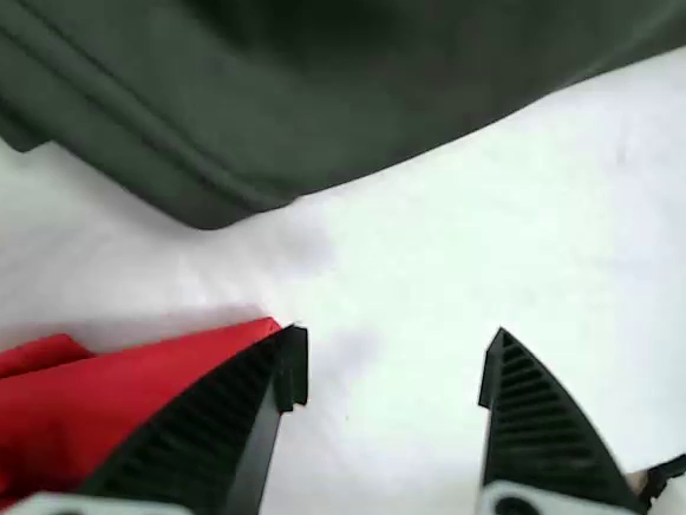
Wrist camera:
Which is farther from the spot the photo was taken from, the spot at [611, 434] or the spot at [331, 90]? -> the spot at [611, 434]
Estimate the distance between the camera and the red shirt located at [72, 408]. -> 0.149 meters
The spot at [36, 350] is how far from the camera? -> 0.157 meters
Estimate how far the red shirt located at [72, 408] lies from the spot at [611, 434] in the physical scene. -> 0.207 meters
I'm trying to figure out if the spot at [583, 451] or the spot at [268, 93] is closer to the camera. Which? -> the spot at [583, 451]
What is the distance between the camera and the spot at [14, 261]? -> 0.149 meters
